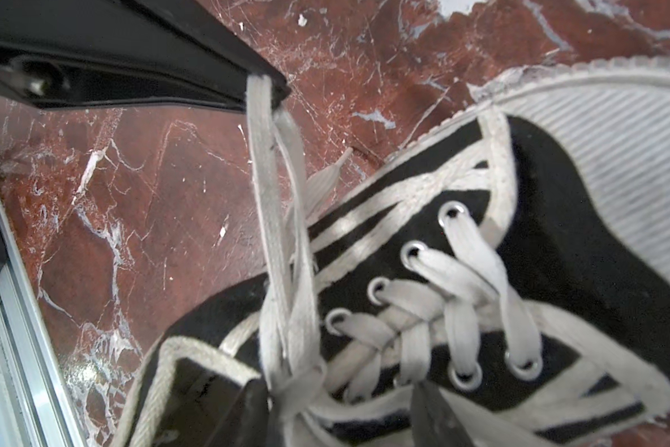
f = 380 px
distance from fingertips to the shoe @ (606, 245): 7.9 cm
